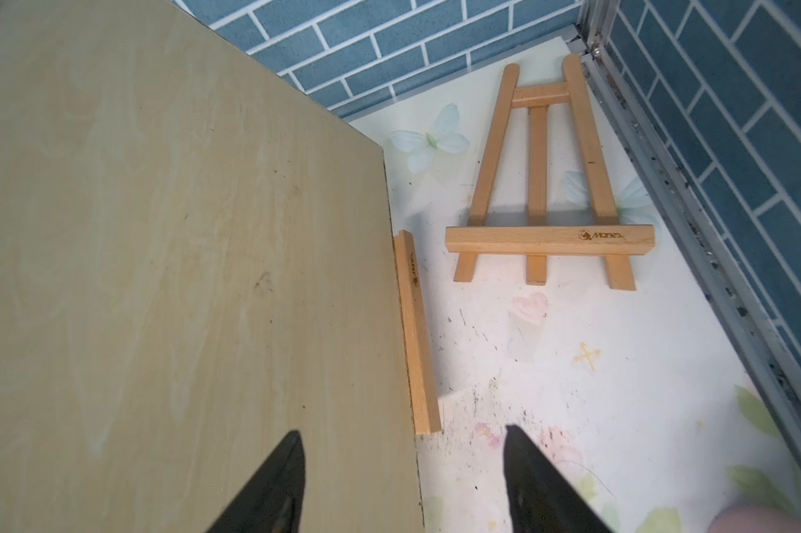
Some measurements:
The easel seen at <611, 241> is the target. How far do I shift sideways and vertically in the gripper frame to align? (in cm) Right 20.3cm, down 3.4cm
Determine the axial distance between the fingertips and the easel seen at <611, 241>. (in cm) Roughly 21.9cm
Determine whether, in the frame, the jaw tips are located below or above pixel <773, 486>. Above
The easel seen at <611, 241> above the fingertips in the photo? Yes
